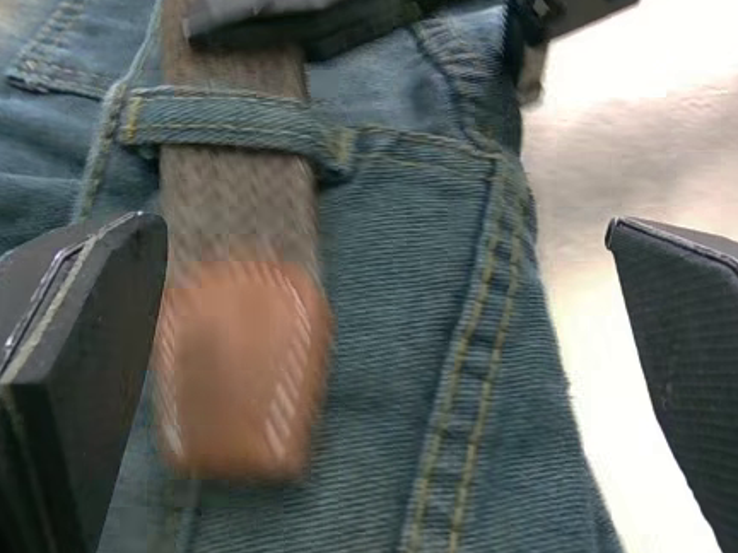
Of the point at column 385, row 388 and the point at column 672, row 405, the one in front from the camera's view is the point at column 672, row 405.
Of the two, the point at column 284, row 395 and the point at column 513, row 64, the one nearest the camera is the point at column 284, row 395.
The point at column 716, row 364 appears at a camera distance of 7.8 cm.
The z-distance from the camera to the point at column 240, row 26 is 15.8 cm.
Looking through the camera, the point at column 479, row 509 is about 14.8 cm away.
